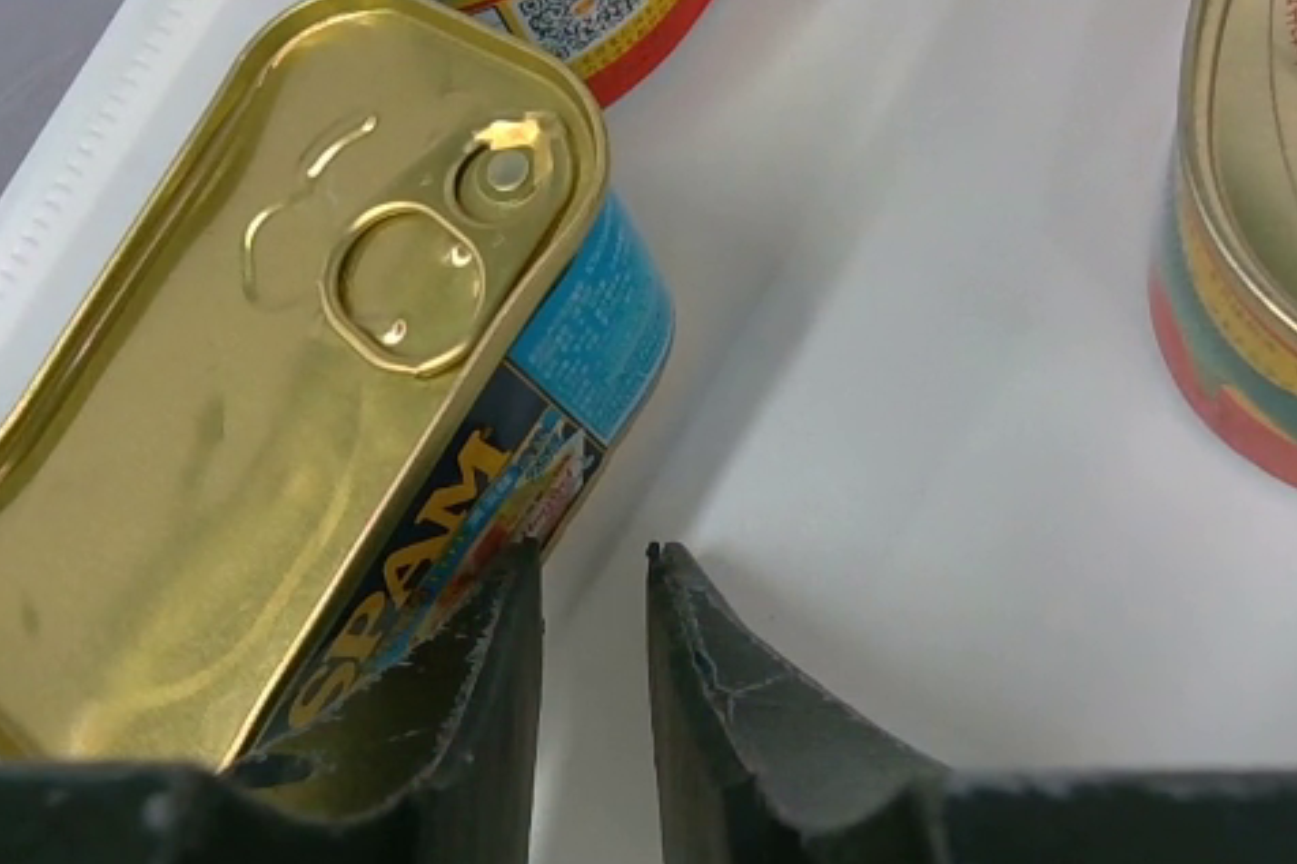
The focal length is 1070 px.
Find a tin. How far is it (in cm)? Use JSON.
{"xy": [352, 366], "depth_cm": 11.7}
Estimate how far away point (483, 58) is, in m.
0.123
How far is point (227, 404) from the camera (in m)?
0.121
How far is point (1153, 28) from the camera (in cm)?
14.7
